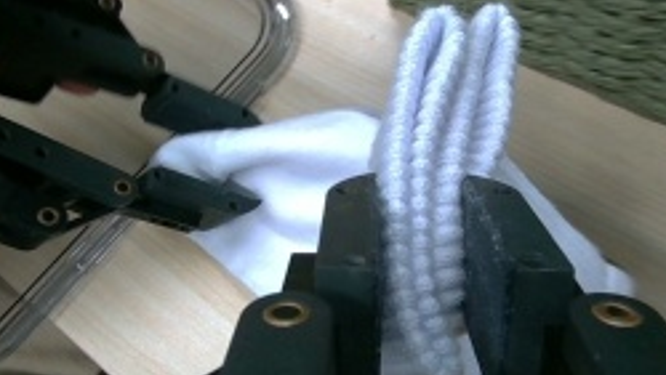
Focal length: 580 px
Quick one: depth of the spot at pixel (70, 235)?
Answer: About 23.8 centimeters.
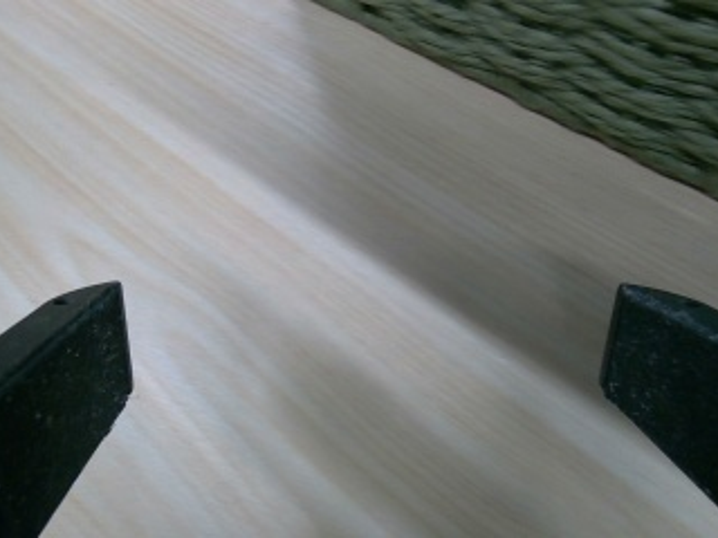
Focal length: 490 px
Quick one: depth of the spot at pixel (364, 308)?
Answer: About 13.2 centimeters.
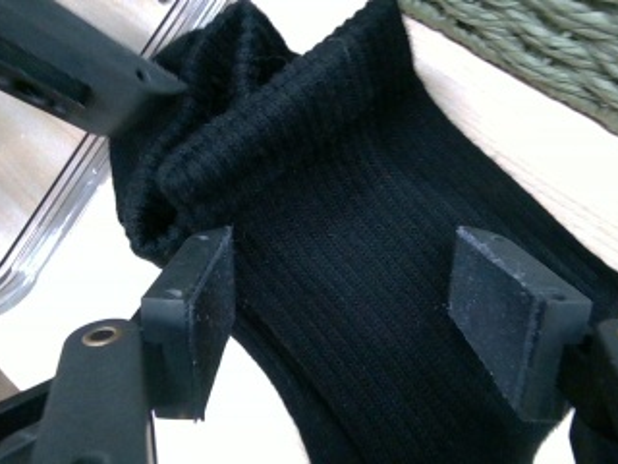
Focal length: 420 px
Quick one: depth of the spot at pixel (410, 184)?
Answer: About 11.3 centimeters.
